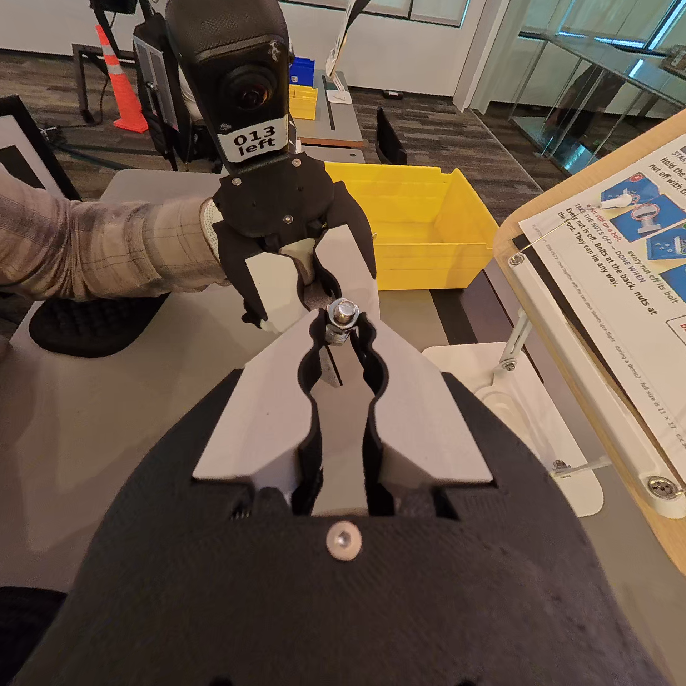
1. Of the spot at (182, 477) and the spot at (414, 182), which is a longer way from the camera?
the spot at (414, 182)
2. Can you tell how far the spot at (69, 435) is from the camera? (in cm)
roughly 30 cm
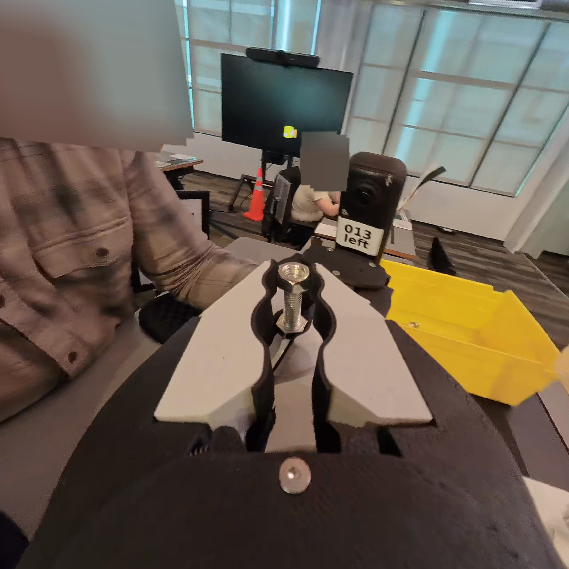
3. Of the spot at (422, 249) and the spot at (509, 420), which is a longer way from the camera?
the spot at (422, 249)
4. Can you tell how far the spot at (273, 46) is from the camera? (in cm)
roughly 439 cm
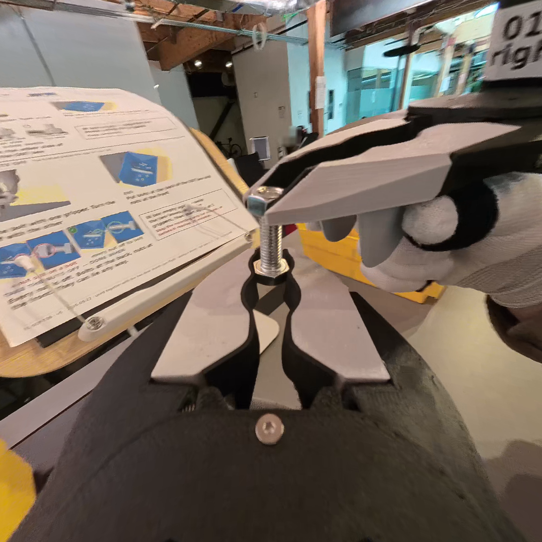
5. Of the spot at (481, 266) and the spot at (262, 467), which is a longer way from the camera?
the spot at (481, 266)
6. Can you tell how far the spot at (469, 311) is from the camera? (in cm)
roughly 38 cm
